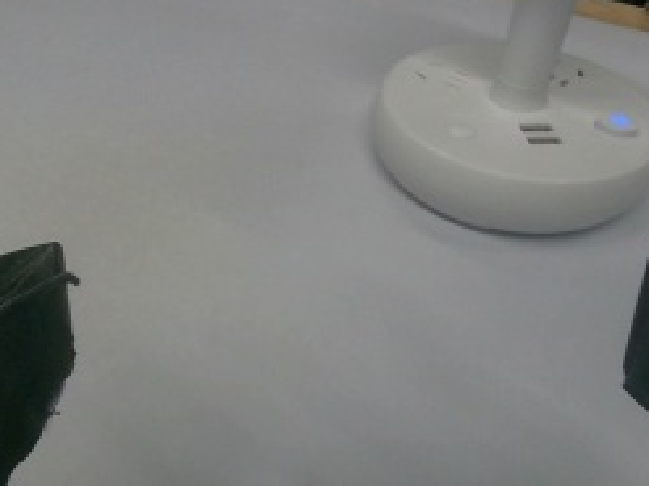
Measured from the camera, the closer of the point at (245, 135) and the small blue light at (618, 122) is the small blue light at (618, 122).
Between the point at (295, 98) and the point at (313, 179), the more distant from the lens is the point at (295, 98).
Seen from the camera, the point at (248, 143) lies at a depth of 10.5 in.
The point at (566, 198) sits 8.2 in from the camera.
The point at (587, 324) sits 7.8 in from the camera.
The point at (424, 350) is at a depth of 7.3 in.
